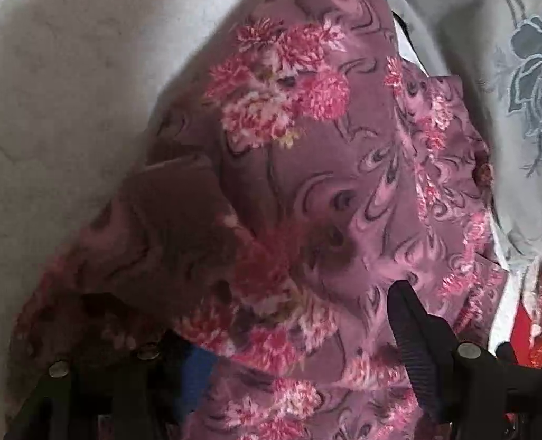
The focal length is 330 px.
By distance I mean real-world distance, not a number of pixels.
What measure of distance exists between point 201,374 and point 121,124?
86 millimetres

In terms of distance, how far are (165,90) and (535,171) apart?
1.294 feet

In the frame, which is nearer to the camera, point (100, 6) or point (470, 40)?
point (100, 6)

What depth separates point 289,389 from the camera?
13.5cm

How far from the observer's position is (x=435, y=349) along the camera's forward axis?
76 mm

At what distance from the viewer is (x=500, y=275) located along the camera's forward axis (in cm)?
32.1

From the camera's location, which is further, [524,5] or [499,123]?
[499,123]

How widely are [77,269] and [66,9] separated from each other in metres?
0.093

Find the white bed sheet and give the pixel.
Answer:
(34, 15)

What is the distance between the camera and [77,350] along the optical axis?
3.47 inches

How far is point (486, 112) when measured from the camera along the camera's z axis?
0.258 m

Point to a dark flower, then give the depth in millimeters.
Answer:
(531, 40), 191 millimeters

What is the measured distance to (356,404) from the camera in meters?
0.167

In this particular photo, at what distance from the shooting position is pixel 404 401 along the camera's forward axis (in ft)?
0.654

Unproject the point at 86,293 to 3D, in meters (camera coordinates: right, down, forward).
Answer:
(-0.058, 0.023, 0.088)

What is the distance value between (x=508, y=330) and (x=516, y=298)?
8.6cm

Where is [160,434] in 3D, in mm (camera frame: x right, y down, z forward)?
(-25, 45, 55)

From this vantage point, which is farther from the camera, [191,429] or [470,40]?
[470,40]

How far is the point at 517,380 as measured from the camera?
0.192 ft
